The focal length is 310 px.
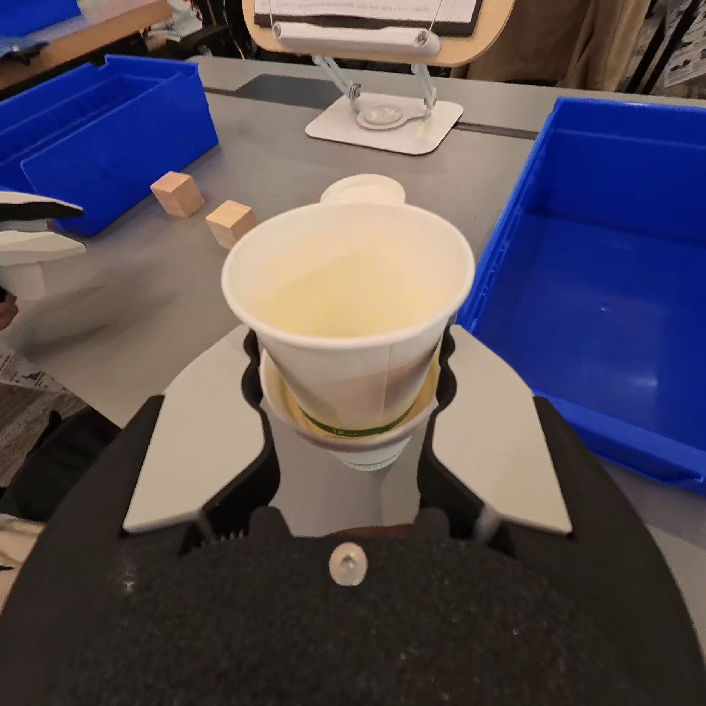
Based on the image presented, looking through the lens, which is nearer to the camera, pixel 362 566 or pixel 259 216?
pixel 362 566

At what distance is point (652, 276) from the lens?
0.296 m

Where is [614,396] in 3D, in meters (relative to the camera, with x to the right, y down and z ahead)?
(0.202, 0.033, 0.243)

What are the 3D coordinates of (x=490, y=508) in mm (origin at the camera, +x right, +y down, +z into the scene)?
(27, 30, 62)

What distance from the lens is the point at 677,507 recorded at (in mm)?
203

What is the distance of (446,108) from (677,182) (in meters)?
0.357

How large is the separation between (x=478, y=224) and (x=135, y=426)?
38.5 cm

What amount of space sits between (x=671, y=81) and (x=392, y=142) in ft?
7.102

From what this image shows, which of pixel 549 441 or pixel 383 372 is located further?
pixel 383 372

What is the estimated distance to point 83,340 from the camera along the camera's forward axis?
0.325 metres

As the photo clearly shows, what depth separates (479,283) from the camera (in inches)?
7.60

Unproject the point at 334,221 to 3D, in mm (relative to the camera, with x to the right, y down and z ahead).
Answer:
(-8, -56, 132)

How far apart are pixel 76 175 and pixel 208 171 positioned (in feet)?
0.554

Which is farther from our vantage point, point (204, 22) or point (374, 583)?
point (204, 22)

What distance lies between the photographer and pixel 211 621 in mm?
44

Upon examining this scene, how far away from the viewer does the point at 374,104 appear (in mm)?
537

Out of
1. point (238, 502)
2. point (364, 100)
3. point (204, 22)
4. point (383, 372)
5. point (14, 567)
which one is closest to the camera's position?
point (238, 502)

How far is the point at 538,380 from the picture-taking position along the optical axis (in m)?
0.255

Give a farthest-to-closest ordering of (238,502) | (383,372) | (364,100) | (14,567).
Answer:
1. (364,100)
2. (14,567)
3. (383,372)
4. (238,502)

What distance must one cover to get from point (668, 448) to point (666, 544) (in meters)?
0.069

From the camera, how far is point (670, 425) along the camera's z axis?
0.228 meters

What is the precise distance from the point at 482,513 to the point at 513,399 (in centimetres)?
3.6

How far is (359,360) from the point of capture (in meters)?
0.091
